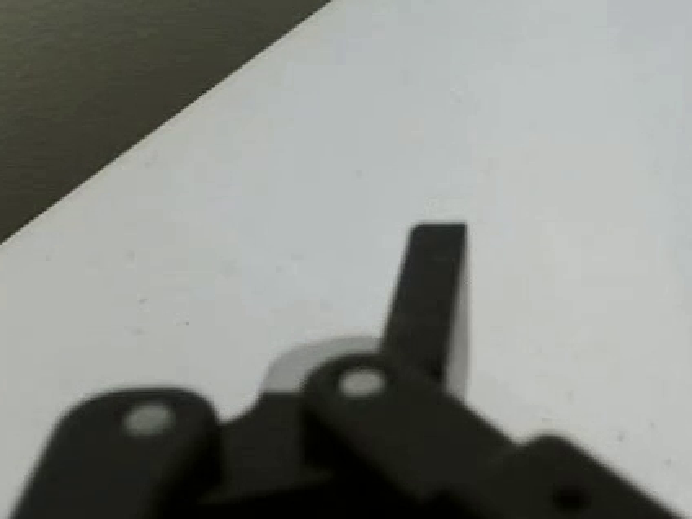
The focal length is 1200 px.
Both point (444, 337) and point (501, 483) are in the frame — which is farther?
point (444, 337)

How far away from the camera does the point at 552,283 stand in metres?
0.412

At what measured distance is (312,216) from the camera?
44.1 centimetres

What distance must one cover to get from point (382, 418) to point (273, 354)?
0.305m

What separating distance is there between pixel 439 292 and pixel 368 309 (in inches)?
11.13

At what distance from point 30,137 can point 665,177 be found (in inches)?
17.29

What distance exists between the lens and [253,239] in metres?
0.441

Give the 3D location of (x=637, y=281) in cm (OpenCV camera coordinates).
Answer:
(10.0, 0.8, 40.8)

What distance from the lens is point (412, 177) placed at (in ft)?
1.453

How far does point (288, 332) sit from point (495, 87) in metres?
0.123

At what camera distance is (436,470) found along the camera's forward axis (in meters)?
0.100

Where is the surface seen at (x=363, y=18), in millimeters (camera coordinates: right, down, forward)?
(7, -97, 483)

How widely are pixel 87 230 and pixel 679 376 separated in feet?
0.706

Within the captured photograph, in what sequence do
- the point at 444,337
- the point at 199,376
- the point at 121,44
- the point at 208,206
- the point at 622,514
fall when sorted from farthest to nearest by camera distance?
the point at 121,44, the point at 208,206, the point at 199,376, the point at 444,337, the point at 622,514

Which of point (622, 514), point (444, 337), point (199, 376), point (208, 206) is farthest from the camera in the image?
point (208, 206)

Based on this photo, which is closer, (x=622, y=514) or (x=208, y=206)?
(x=622, y=514)

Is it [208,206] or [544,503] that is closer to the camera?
[544,503]

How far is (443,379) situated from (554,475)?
0.032 meters

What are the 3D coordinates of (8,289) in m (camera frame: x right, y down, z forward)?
(-0.113, 0.009, 0.445)

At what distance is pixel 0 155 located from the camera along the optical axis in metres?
0.742

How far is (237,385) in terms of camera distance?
0.413 meters

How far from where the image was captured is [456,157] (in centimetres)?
44.5

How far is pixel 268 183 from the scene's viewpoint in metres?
0.452
